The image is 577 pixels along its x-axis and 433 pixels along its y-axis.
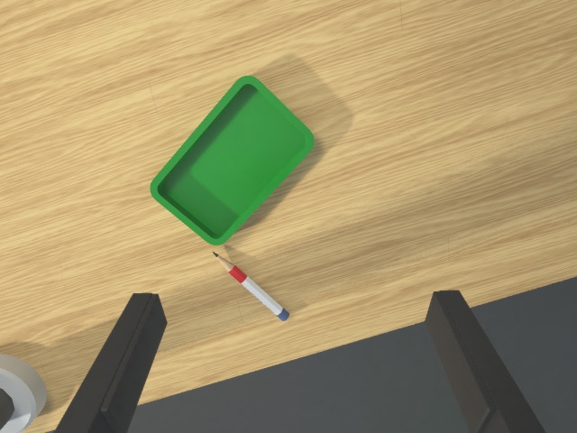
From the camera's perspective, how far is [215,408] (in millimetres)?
1451

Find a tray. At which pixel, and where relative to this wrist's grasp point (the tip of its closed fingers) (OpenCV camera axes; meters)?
[233, 161], offset (-0.051, -0.080, 0.186)

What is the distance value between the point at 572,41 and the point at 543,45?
2.5 centimetres

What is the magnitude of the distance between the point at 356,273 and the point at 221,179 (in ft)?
0.525

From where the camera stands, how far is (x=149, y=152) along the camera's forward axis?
304mm

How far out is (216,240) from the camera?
12.25 inches

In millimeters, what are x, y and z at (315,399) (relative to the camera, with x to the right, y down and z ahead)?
(116, 769, 1455)

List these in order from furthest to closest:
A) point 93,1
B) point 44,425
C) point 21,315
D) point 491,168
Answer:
point 44,425 > point 21,315 > point 491,168 > point 93,1

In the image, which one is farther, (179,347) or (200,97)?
(179,347)

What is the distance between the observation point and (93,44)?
280 mm

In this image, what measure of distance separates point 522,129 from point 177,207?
316 millimetres

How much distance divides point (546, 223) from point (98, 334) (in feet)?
1.503

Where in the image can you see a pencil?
(253,289)

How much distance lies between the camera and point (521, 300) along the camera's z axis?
4.461 ft

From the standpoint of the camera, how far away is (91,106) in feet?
0.959

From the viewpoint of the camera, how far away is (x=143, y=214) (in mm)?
319

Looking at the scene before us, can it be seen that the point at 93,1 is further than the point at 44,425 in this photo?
No

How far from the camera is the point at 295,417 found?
1.477 m

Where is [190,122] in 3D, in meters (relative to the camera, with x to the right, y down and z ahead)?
(-0.085, -0.081, 0.298)
